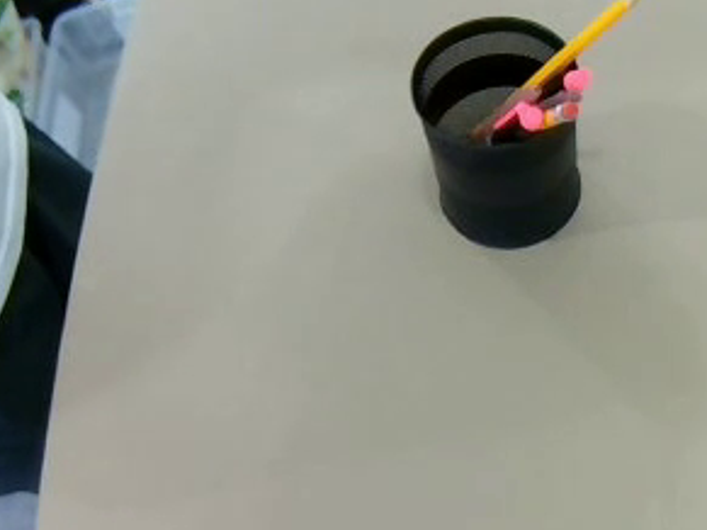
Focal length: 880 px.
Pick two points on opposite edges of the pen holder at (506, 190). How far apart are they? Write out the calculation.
True size ~ 12.5 cm
Opposite edges: (480, 21), (513, 247)
Size in pixels = sqrt((513 - 480)**2 + (247 - 21)**2) = 228 px
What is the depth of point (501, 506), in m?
0.44
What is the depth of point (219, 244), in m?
0.53
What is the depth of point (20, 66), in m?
1.70
